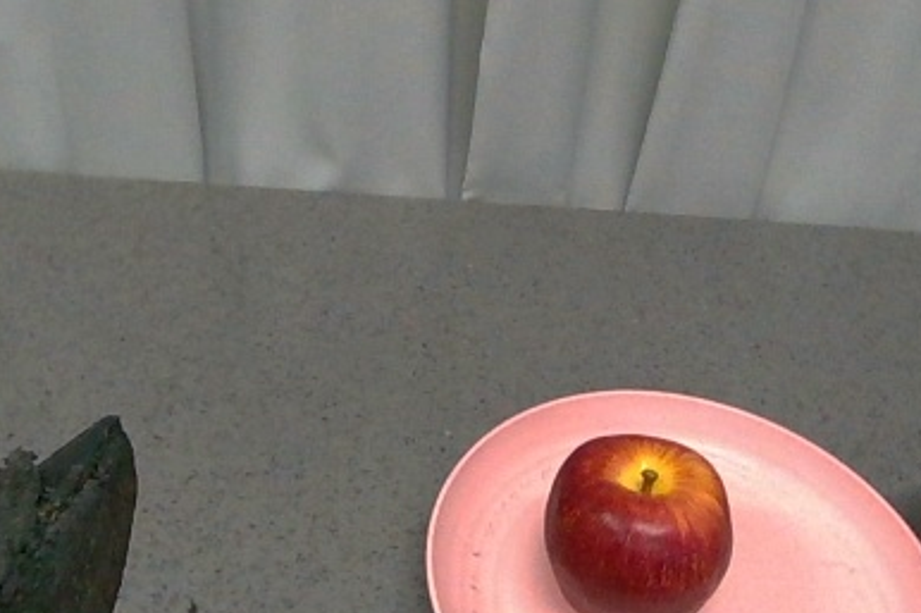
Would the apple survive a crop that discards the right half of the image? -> no
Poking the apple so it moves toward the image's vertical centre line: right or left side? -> right
